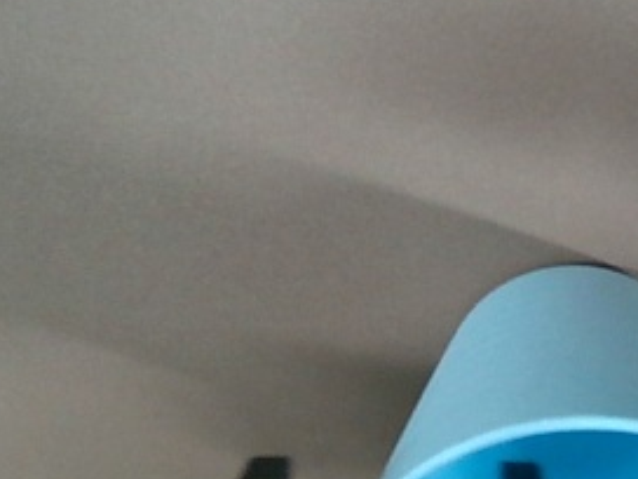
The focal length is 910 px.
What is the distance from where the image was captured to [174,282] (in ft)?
0.709

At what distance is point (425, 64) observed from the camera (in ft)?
0.611

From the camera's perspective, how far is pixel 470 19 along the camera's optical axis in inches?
7.12

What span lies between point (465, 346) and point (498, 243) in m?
0.035

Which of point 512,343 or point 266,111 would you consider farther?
point 266,111

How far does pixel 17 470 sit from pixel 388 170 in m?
0.125

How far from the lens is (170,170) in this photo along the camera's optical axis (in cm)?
20.6

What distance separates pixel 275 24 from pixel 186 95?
0.083ft

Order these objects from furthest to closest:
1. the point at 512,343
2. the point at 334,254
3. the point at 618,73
the point at 334,254 > the point at 618,73 > the point at 512,343

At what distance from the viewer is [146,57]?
19.9cm

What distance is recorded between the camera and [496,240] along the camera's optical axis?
196 mm

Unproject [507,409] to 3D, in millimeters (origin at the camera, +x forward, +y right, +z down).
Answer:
(121, 26, 23)

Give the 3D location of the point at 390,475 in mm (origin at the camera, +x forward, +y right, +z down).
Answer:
(133, 11, 34)

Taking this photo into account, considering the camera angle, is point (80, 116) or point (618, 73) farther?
point (80, 116)

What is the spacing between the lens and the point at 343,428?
220mm

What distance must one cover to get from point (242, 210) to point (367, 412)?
56 mm

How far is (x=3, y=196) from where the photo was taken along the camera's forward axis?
0.217m

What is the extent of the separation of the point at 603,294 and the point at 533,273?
0.076 feet

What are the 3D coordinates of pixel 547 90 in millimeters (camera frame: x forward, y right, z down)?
(182, 47, -31)

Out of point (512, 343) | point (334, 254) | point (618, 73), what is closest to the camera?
point (512, 343)

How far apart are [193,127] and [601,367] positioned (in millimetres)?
108

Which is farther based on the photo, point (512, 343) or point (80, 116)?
point (80, 116)

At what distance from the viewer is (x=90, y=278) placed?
0.722ft
